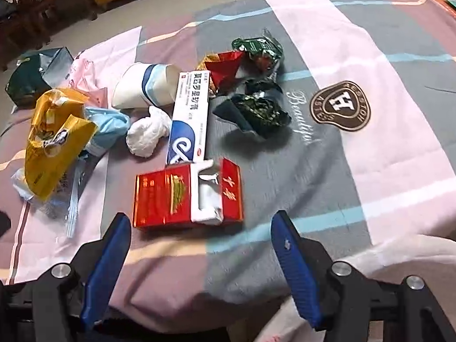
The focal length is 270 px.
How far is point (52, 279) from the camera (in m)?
0.068
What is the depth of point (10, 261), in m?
0.270
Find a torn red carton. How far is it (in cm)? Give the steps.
Pixel: (188, 195)
Edges: (135, 196), (241, 190)
Span in pixels = sqrt((241 - 135)**2 + (196 - 190)**2) = 106 px
Actual span ~ 10.2 cm
Depth = focal length * actual span / span in pixels = 270 * 10.2 / 106 = 26.0 cm
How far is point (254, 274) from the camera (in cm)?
21.0
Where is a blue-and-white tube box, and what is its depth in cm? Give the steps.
Pixel: (188, 122)
Edges: (172, 116), (207, 118)
Span in pixels = sqrt((207 - 172)**2 + (118 - 116)**2) = 35 px
Actual span ~ 4.2 cm
Depth = focal length * actual span / span in pixels = 270 * 4.2 / 35 = 32.4 cm
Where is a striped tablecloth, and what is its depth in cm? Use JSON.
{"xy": [405, 109], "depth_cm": 26.3}
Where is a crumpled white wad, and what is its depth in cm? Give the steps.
Pixel: (146, 133)
Edges: (130, 152), (165, 112)
Span in pixels = sqrt((165 - 130)**2 + (152 - 112)**2) = 53 px
Actual span ~ 6.3 cm
Depth = focal length * actual span / span in pixels = 270 * 6.3 / 53 = 32.1 cm
